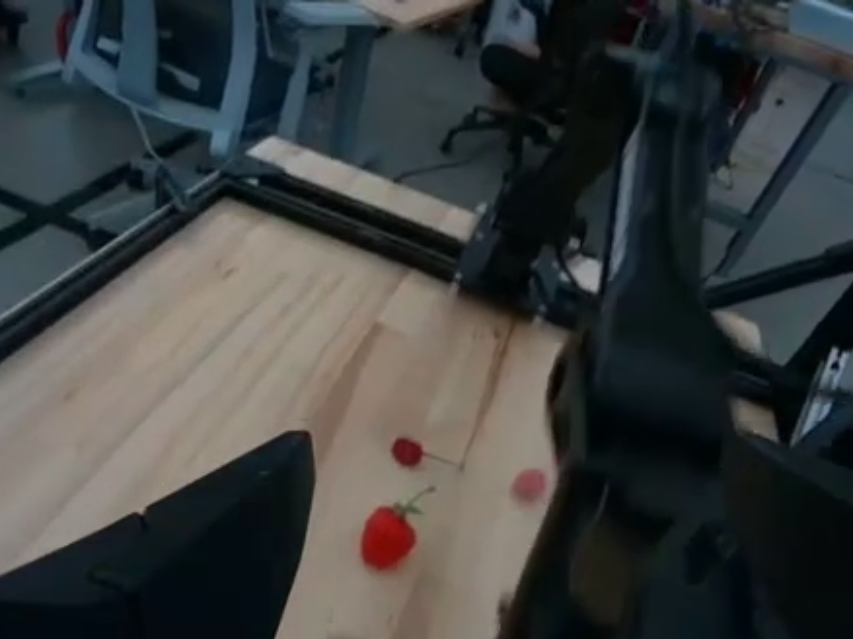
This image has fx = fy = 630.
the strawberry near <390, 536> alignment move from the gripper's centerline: Left by 6.5 cm; down by 23.3 cm.
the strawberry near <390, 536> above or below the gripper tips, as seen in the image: Below.
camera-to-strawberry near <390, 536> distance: 47.2 cm.
